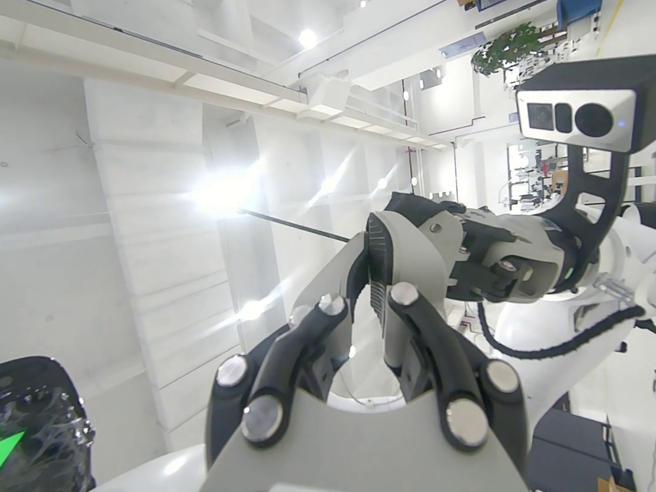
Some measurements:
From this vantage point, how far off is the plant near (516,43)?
4.45 meters.
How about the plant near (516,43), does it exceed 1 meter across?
No.
